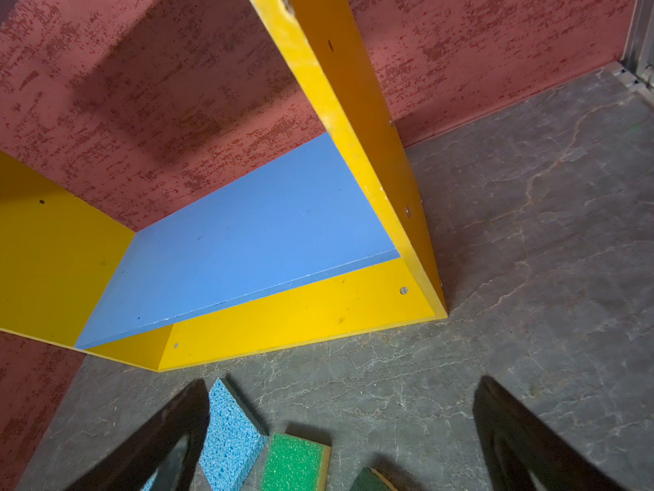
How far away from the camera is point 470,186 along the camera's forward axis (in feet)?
1.221

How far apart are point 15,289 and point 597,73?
2.711 feet

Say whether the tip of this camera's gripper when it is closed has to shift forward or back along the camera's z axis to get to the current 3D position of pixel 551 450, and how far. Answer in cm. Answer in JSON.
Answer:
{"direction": "back", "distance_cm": 3.3}

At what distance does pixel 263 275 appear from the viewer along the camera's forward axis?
276 mm

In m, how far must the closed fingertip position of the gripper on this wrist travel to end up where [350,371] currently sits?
0.256

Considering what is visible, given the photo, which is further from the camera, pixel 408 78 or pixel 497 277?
pixel 408 78

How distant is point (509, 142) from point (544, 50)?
133 millimetres

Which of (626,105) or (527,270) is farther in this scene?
(626,105)

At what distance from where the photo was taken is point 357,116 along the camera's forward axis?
15.2 centimetres

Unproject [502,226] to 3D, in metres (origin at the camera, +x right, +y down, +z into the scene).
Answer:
(0.211, -0.022, 0.322)

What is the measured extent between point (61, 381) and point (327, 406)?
0.764 meters

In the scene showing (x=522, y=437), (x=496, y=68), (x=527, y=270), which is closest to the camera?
(x=522, y=437)

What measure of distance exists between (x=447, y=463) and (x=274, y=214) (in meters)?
0.282

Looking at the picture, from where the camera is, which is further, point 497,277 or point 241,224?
point 241,224

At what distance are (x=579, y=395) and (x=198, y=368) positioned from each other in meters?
0.494

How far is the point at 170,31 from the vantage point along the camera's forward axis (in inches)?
15.34

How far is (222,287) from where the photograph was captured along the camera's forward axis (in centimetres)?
30.2

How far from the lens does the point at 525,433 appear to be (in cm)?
6.9

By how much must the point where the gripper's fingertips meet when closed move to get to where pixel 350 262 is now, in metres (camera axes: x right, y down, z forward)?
(0.017, -0.036, 0.131)

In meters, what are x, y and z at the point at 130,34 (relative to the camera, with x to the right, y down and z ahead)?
(-0.281, -0.282, 0.397)

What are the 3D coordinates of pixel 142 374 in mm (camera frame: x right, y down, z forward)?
(-349, 228, 542)

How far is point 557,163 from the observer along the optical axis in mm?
325

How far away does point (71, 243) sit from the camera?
0.445 m

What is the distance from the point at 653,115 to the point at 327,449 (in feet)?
1.637

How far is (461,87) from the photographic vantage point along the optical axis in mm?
419

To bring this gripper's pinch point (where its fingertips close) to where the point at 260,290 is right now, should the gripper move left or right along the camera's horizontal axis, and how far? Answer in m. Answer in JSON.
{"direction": "left", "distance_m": 0.066}

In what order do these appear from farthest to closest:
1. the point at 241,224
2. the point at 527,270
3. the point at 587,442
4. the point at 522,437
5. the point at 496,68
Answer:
1. the point at 496,68
2. the point at 241,224
3. the point at 527,270
4. the point at 587,442
5. the point at 522,437
